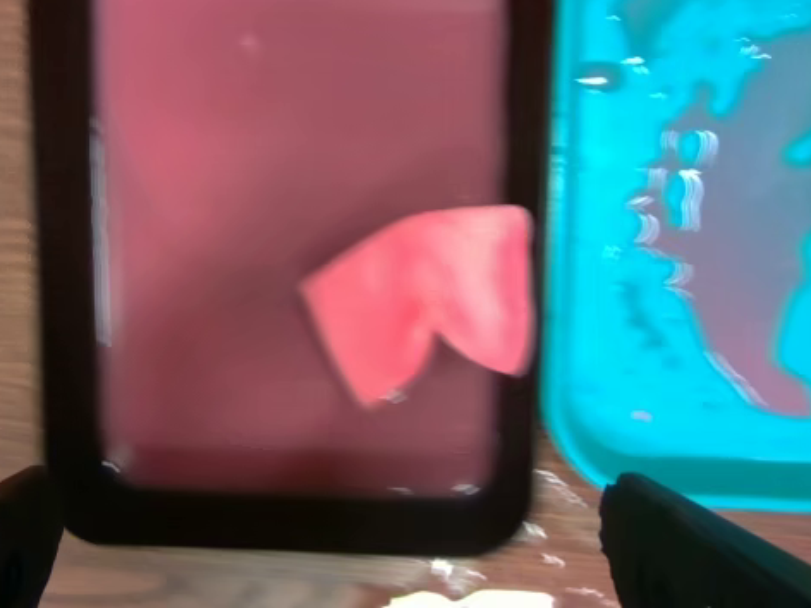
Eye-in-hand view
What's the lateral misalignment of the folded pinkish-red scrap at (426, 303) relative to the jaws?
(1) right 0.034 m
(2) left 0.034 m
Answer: (1) right 0.034 m
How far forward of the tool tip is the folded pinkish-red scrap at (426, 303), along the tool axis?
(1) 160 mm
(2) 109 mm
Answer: (2) 109 mm
